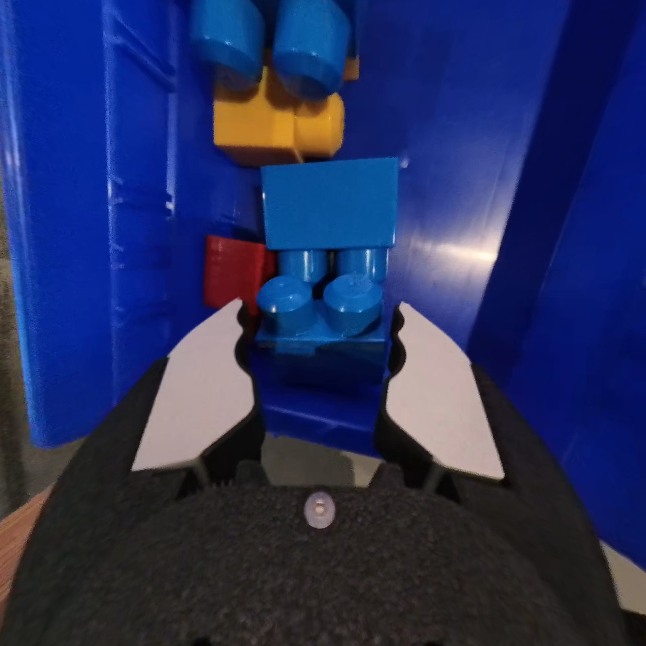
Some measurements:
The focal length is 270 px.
the blue bin at (454,140) range from camera: 14.1cm
the yellow block at (276,129) camera depth: 12.2cm
the spot at (359,59) z-depth: 14.0cm
the spot at (279,329) z distance from camera: 12.9cm
distance camera to the blue two-stud block at (318,349): 13.1cm
farther-by the spot at (531,54) vs the spot at (124,227): 2.9cm
the spot at (338,464) camera range: 19.7cm
